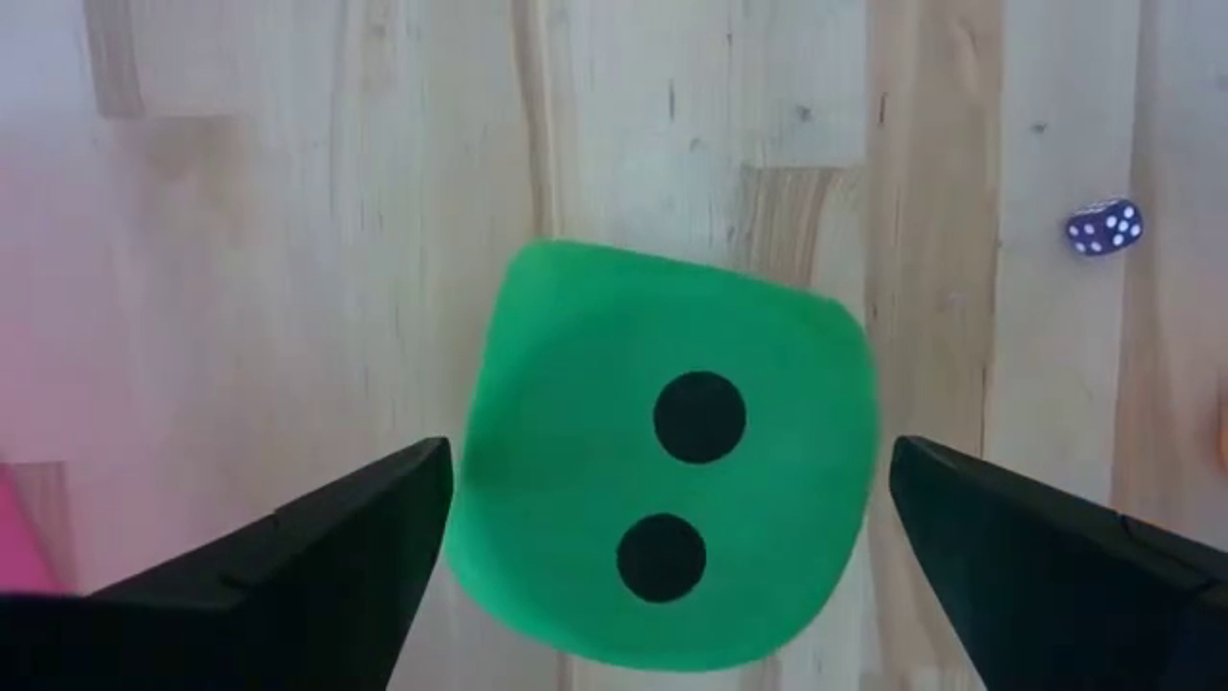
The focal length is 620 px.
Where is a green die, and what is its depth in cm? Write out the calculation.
Pixel: (662, 480)
Endpoints: (469, 427), (864, 506)
Size in the image = sqrt((864 - 469)^2 + (506 - 427)^2) = 403 px
True size: about 7.5 cm
Depth = focal length * true size / size in the image = 620 * 7.5 / 403 = 11.5 cm
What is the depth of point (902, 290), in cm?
19.3
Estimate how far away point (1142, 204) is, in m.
0.197
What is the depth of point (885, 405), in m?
0.197
